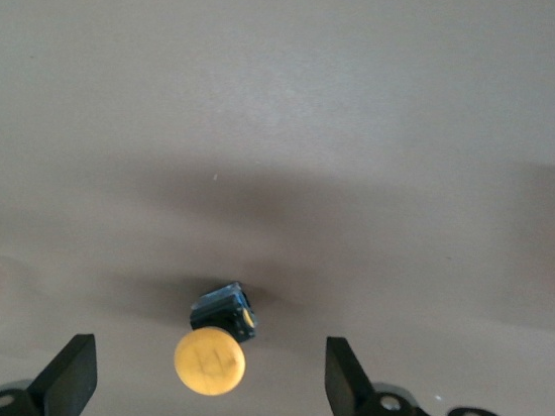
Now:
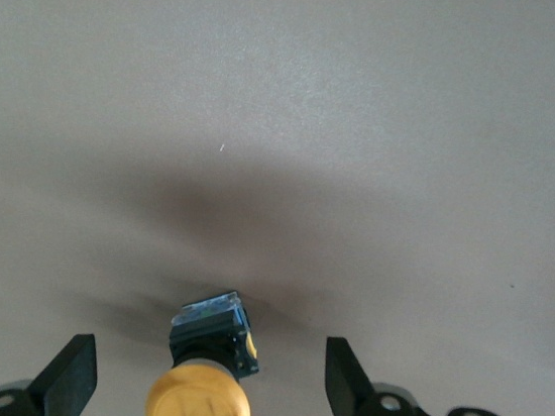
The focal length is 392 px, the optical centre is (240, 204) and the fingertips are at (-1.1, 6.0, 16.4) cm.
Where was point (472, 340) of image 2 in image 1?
[430, 306]
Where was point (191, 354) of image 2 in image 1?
[203, 324]
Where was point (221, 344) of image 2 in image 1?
[224, 317]
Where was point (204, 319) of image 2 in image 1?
[213, 303]
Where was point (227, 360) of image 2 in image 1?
[229, 327]
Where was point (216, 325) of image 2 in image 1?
[221, 306]
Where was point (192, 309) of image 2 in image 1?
[206, 297]
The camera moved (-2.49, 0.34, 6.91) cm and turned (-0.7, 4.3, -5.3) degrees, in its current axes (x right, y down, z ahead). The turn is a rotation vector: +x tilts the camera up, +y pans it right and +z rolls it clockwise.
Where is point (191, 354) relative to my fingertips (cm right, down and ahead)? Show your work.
Same point in image 1: (203, 324)
Lens distortion: small
With the camera's turn undone = (203, 324) rotated by (0.7, -4.3, 5.3) degrees = (162, 315)
Parallax in y = 315 − 354 = -39 px
Pixels from centre = 315 − 204 = 111 px
Depth = (focal length × move down − pixels from centre × move ahead) ÷ parallax = (392 × 0.34 − 111 × 6.91) ÷ (-39) = (133.28 − 767.01) ÷ (-39) = -633.73 ÷ (-39) = 16.2 cm
Right of the camera = (x − centre x) × depth ÷ focal length = (191 − 240) × 16.2 ÷ 392 = -2.0 cm
Down from the camera = (y − centre y) × depth ÷ focal length = (354 − 204) × 16.2 ÷ 392 = 6.2 cm
From the fingertips = (right, down, depth) − fingertips = (-2.0, 6.2, 16.2) − (-1.1, 6.0, 16.4) = (-0.9, 0.2, -0.2) cm
Would the fingertips close on that exact spot? yes
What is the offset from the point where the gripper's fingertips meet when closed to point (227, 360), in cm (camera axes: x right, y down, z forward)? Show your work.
Same point in image 1: (229, 327)
Lens distortion: small
With the camera's turn undone = (229, 327) rotated by (0.7, -4.3, 5.3) degrees = (188, 320)
Parallax in y = 320 − 360 = -40 px
Pixels from centre = 320 − 204 = 116 px
Depth = (focal length × move down − pixels from centre × move ahead) ÷ parallax = (392 × 0.34 − 116 × 6.91) ÷ (-40) = (133.28 − 801.56) ÷ (-40) = -668.28 ÷ (-40) = 16.7 cm
Right of the camera = (x − centre x) × depth ÷ focal length = (227 − 240) × 16.7 ÷ 392 = -0.6 cm
Down from the camera = (y − centre y) × depth ÷ focal length = (360 − 204) × 16.7 ÷ 392 = 6.6 cm
From the fingertips = (right, down, depth) − fingertips = (-0.6, 6.6, 16.7) − (-1.1, 6.0, 16.4) = (0.5, 0.6, 0.3) cm
Would the fingertips close on that exact spot? yes
